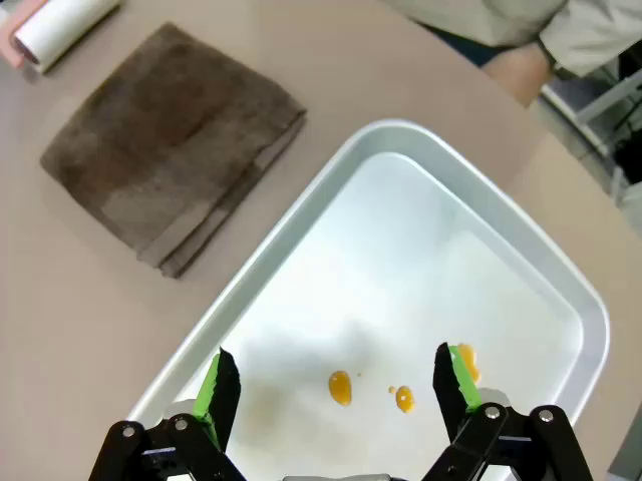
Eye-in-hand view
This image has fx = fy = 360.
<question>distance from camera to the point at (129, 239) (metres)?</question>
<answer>roughly 0.220 m</answer>
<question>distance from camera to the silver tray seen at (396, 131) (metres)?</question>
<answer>roughly 0.259 m</answer>
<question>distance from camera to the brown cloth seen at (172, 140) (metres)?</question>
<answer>roughly 0.246 m</answer>
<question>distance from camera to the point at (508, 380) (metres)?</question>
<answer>roughly 0.259 m</answer>
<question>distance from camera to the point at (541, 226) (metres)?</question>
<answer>roughly 0.288 m</answer>
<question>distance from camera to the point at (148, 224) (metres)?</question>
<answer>roughly 0.226 m</answer>
